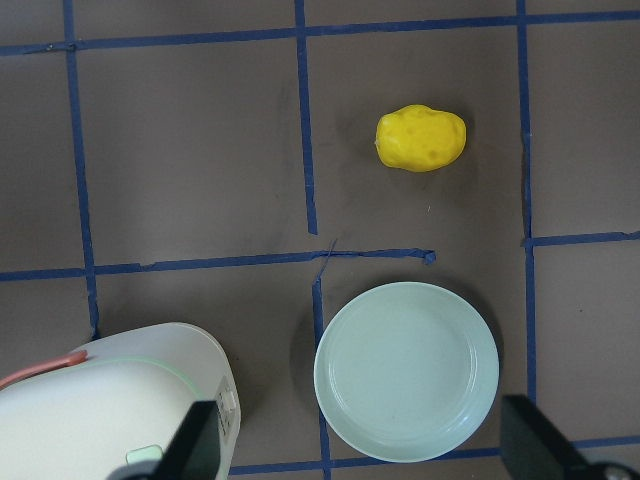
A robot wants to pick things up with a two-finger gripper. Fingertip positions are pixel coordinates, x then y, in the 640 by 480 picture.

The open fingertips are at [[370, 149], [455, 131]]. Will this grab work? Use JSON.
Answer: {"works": false, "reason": "slips"}

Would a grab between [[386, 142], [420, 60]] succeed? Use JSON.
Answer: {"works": false, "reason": "finger_hits_object"}

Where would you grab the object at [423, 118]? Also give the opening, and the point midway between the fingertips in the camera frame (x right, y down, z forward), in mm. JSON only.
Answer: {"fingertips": [[407, 181], [428, 99]], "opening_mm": 85, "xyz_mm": [98, -102, 477]}

